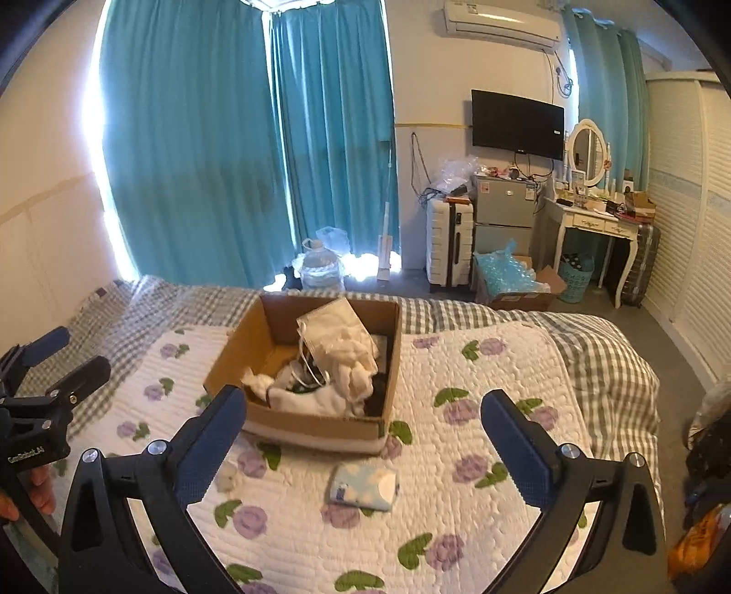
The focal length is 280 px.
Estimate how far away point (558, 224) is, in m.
1.480
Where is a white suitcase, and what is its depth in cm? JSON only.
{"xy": [450, 223], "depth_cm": 162.5}
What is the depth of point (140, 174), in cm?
83.5
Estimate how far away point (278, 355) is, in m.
0.462
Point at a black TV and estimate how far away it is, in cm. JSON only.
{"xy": [511, 122], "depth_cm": 144.4}
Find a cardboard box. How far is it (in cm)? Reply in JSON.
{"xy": [265, 341], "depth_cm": 44.2}
